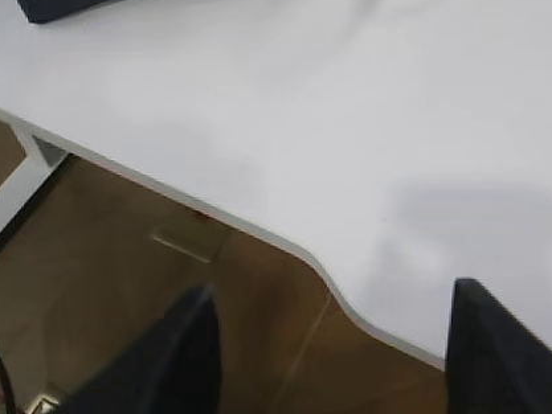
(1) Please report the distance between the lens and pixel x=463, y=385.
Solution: 10.3 cm
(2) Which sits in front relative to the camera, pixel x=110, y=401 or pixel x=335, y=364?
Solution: Pixel x=110, y=401
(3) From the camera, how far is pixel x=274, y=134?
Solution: 41.1 cm
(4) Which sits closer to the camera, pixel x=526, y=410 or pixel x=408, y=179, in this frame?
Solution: Pixel x=526, y=410
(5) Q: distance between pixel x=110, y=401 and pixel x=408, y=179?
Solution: 32.9 cm
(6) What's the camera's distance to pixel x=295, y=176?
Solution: 39.5 cm
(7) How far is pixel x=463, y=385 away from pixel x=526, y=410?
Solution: 2.7 cm
